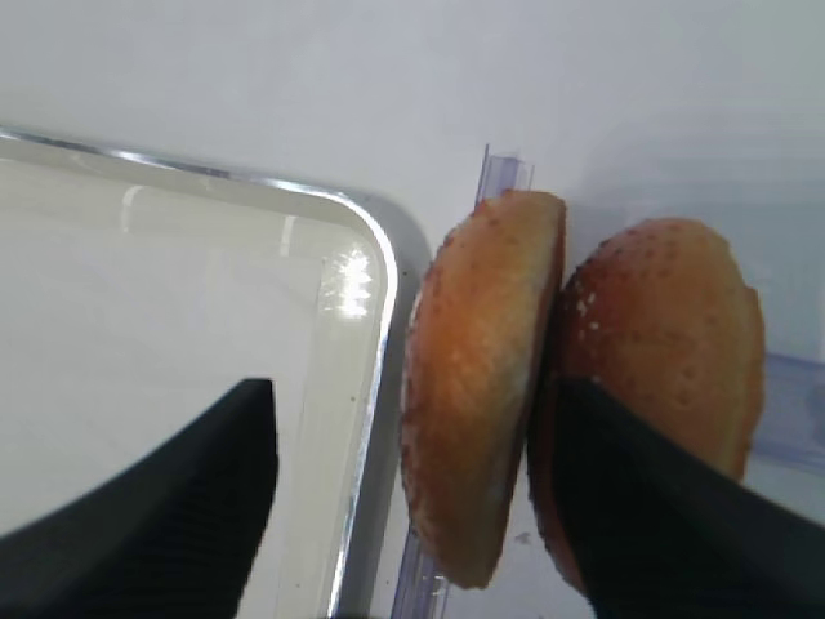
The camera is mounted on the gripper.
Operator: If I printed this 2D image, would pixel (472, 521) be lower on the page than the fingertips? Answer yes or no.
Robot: Yes.
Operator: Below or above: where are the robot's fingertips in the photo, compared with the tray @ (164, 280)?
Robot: In the photo, the robot's fingertips are below the tray @ (164, 280).
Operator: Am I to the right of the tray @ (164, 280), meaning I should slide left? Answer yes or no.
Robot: yes
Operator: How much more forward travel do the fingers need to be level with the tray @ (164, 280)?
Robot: About 11.6 cm along the axis.
